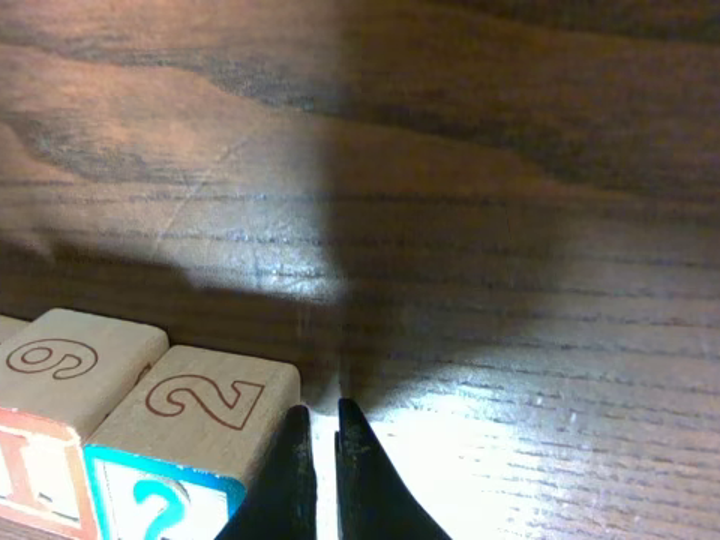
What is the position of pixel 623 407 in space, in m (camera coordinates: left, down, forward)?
(-0.046, 0.024, 0.090)

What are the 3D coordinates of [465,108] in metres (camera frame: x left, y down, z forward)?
(-0.016, -0.024, 0.075)

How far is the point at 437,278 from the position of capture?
0.283 ft

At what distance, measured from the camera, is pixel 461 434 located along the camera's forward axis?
99 millimetres

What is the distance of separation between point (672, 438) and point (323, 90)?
0.280 feet

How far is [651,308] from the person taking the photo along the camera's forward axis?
8.3cm

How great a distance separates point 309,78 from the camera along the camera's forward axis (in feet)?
0.25

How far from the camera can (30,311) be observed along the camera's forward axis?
0.348 feet

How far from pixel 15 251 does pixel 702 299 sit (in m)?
0.13

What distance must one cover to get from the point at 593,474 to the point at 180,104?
10.2cm

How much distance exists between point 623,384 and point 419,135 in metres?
0.06

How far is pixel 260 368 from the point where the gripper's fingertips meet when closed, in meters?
0.02

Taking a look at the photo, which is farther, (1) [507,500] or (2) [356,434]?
(1) [507,500]

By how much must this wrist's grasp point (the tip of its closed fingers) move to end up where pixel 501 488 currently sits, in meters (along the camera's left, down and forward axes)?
(-0.039, 0.010, 0.008)

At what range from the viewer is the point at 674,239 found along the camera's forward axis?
0.08 metres

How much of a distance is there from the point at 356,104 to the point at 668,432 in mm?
79

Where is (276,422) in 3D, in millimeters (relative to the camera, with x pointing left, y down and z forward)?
(15, 27, 87)

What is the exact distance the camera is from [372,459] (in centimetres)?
7.0

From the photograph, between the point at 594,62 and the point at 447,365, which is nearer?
the point at 594,62

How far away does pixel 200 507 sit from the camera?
76 millimetres

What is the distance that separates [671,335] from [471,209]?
38 millimetres

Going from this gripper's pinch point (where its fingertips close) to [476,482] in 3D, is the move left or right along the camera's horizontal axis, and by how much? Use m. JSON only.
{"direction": "right", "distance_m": 0.034}

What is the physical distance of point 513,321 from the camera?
0.09 m
